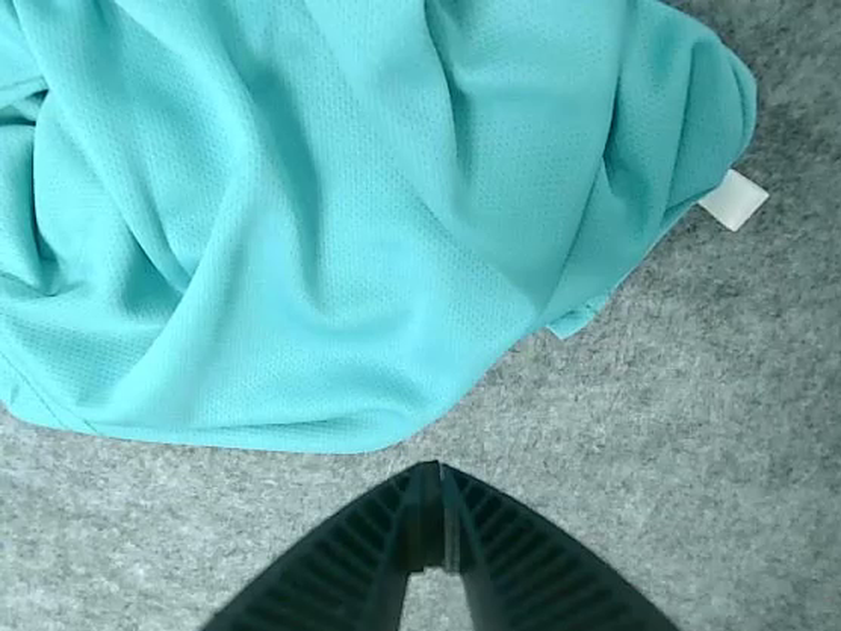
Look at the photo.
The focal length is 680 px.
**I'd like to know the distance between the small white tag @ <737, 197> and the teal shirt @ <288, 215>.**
About 0.111 metres

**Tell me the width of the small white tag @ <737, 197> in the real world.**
About 0.012 metres

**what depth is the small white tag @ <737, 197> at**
About 0.174 metres

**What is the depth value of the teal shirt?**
About 0.158 metres

